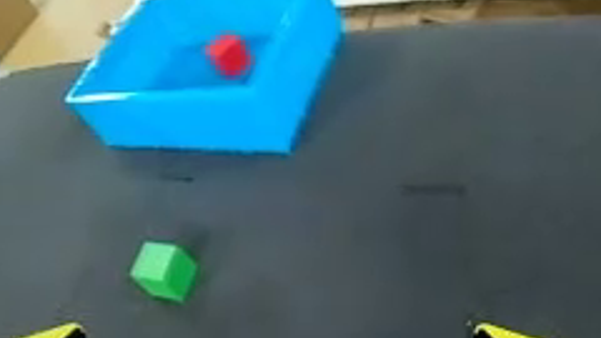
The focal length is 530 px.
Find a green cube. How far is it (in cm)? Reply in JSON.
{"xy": [166, 271], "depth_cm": 34.3}
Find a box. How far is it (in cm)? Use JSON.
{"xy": [199, 108], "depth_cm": 40.7}
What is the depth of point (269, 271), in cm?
34.8
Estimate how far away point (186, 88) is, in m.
0.536
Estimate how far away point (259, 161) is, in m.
0.424
